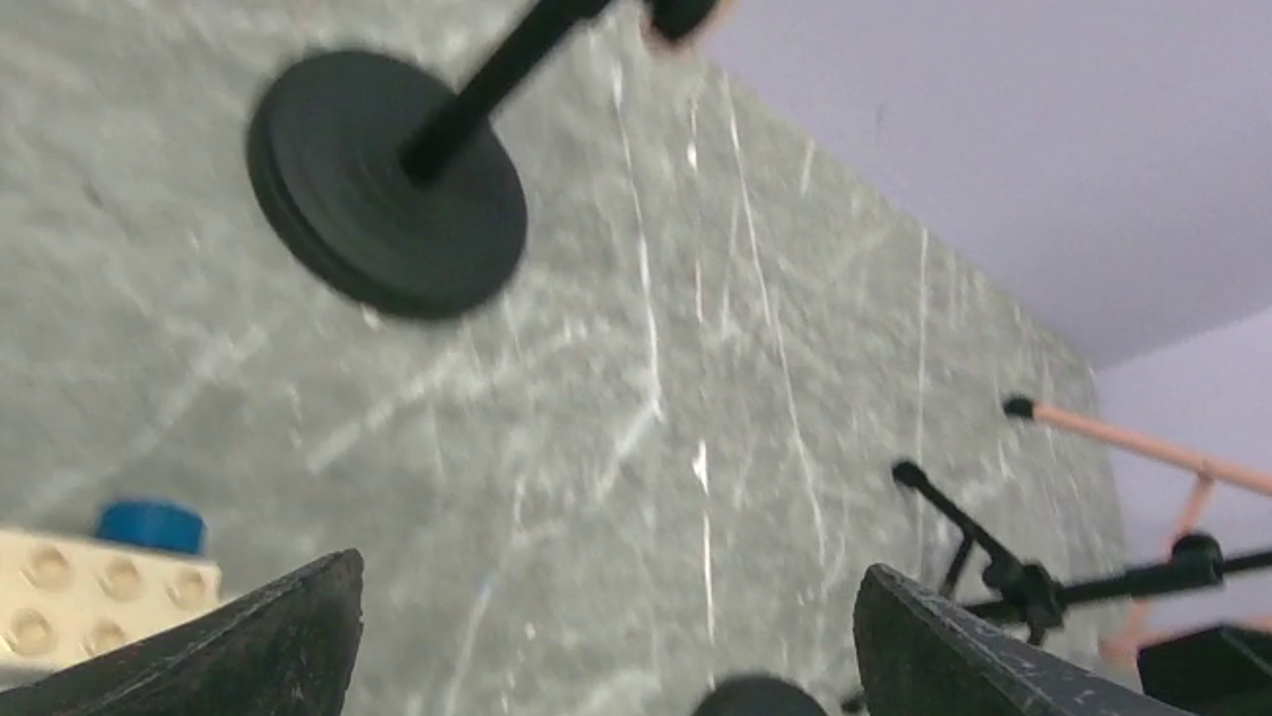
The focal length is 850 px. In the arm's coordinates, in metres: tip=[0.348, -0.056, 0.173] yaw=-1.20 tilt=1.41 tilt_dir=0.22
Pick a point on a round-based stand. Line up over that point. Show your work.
Round-based stand: at (408, 246)
Going straight down, the gripper lands at: (271, 705)
Error right in the image ≈ 0.009 m
Error up in the image ≈ 0.168 m
Image right, in the arm's axes = (cos(yaw), sin(yaw)) = (cos(-1.20), sin(-1.20)) = (0.362, -0.932)
Image up, in the arm's axes = (-sin(yaw), cos(yaw)) = (0.932, 0.362)
Move = error right · image right + error up · image up = 0.009 · (0.362, -0.932) + 0.168 · (0.932, 0.362) = (0.160, 0.052) m
Target = tip + move = (0.348, -0.056) + (0.160, 0.052) = (0.508, -0.004) m
Length of the move = √(0.160² + 0.052²) = 0.168 m
Already lined up (within 0.02 m)? 0.168 ≥ 0.02, so no
